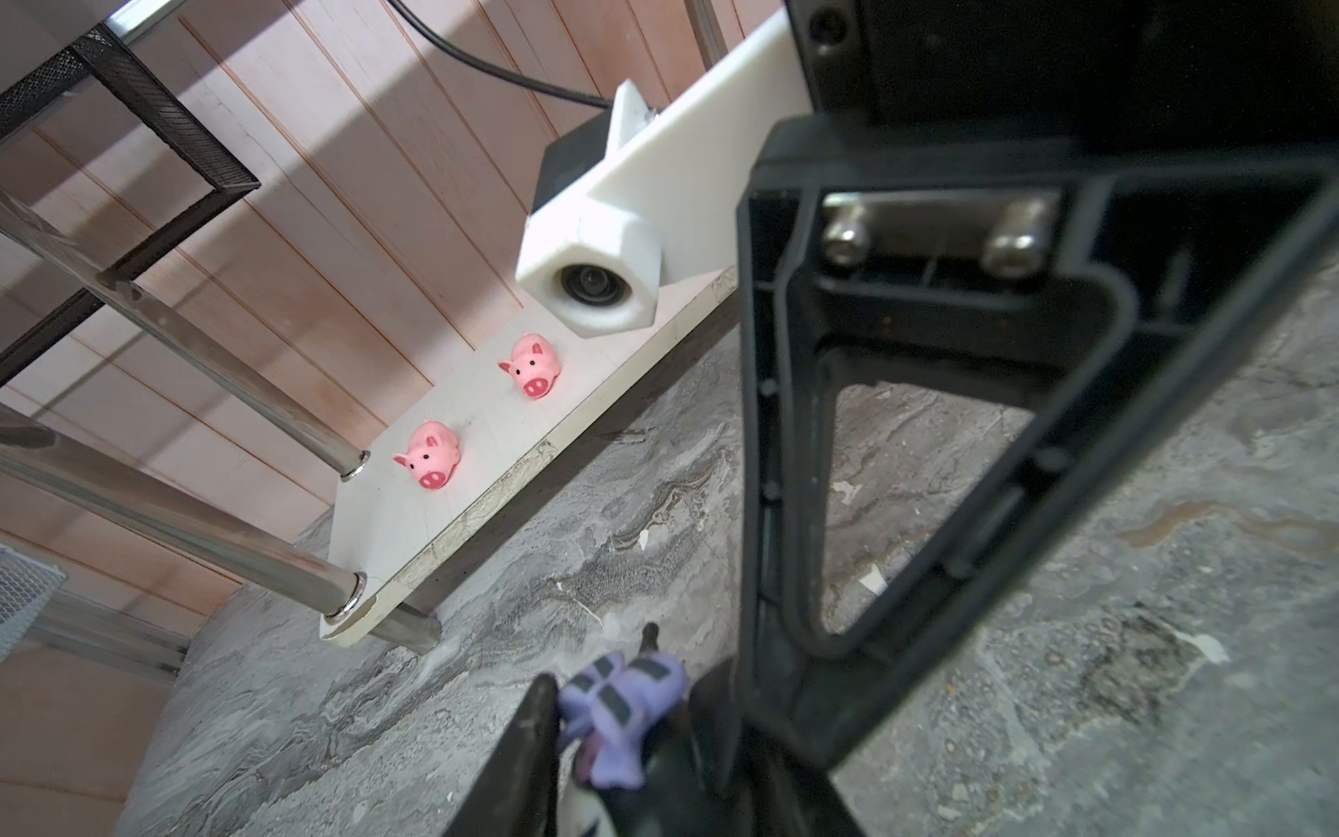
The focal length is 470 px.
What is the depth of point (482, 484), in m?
0.281
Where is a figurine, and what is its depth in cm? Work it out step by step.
Pixel: (434, 446)
Edges: (413, 435), (452, 474)
Apparent size = √((452 − 413)² + (474 − 435)²) = 55 px
Physical size ≈ 3.4 cm
Depth = focal length × physical size ÷ apparent size = 470 × 3.4 ÷ 55 = 29.1 cm
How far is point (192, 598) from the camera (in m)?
0.545
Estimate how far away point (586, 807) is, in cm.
6.3
